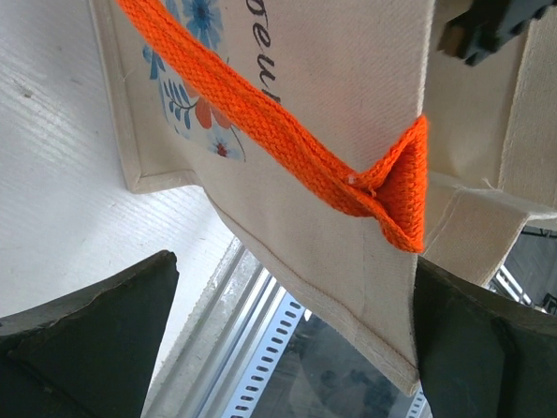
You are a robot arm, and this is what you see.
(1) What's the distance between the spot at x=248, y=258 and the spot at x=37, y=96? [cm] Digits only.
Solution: 20.7
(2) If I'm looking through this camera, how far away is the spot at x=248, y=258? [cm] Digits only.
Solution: 35.1
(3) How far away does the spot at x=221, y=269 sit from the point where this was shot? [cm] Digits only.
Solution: 33.5
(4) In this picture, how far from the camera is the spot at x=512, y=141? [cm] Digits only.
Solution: 18.3
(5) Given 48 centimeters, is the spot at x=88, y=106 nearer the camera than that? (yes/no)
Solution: Yes.
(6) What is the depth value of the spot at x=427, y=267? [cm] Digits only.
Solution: 11.6
